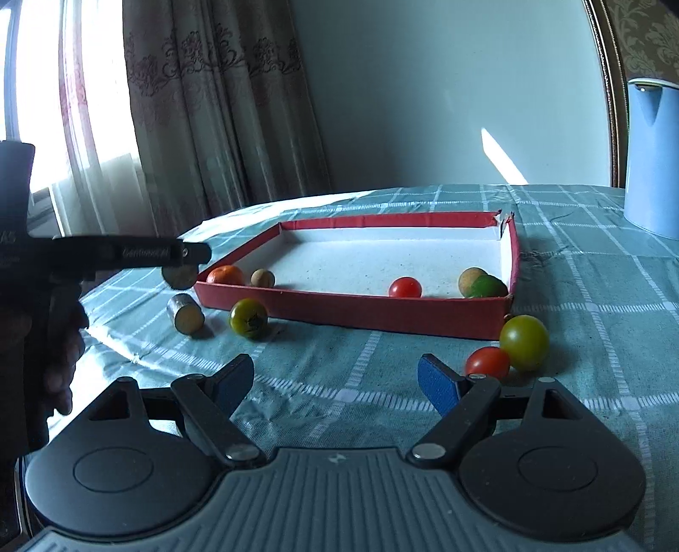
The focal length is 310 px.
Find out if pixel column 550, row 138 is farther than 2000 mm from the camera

no

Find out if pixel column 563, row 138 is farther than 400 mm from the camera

yes

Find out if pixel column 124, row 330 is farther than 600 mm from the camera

no

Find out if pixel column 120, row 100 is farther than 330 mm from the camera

yes

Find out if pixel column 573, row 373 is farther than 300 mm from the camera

no

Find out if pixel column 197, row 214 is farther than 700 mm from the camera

yes

